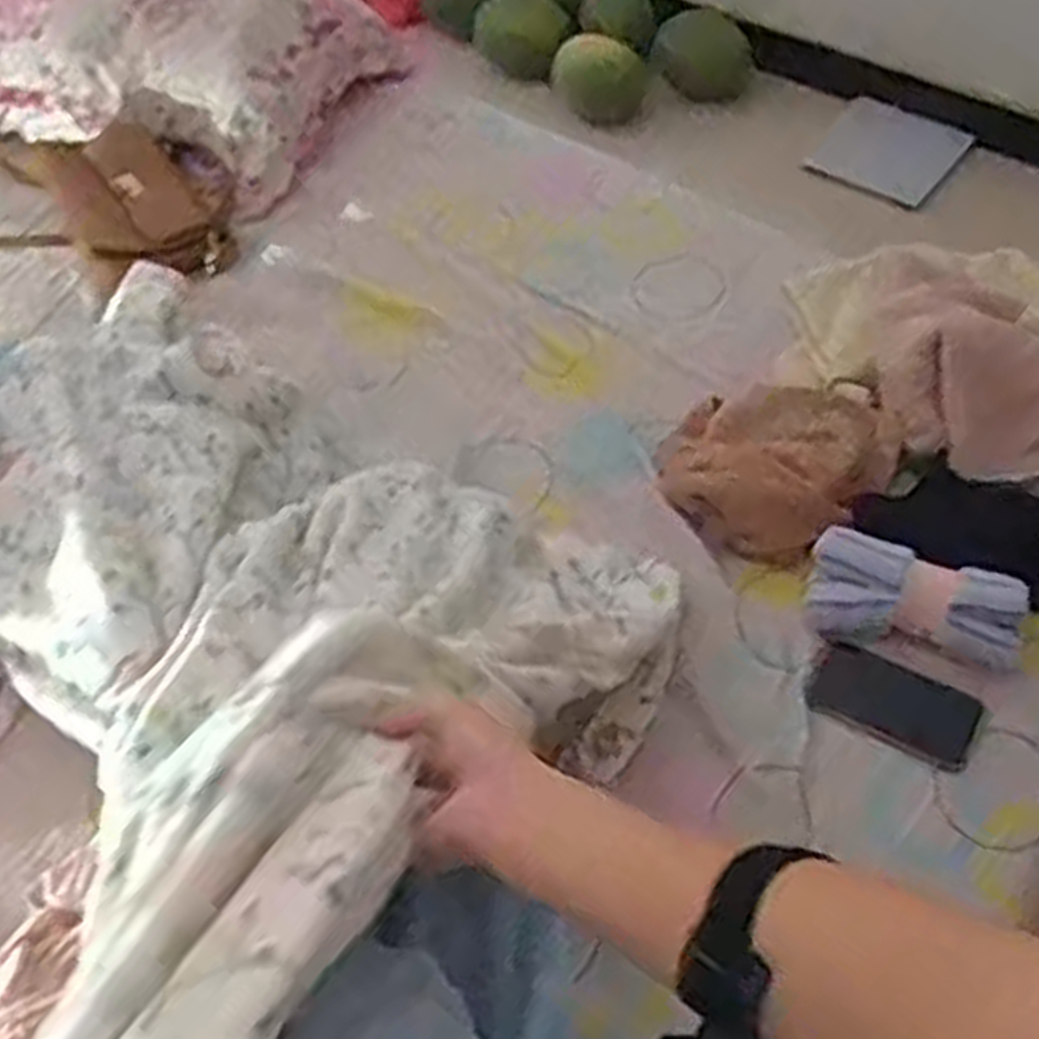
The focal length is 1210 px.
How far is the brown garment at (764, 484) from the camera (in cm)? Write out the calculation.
Edges: (657, 467), (897, 467)
Real size ≈ 25.6 cm
Size in the image = 897 - 657 = 240 px
Distance from the camera = focal length × real size / size in the image = 1210 × 25.6 / 240 = 129.1 cm
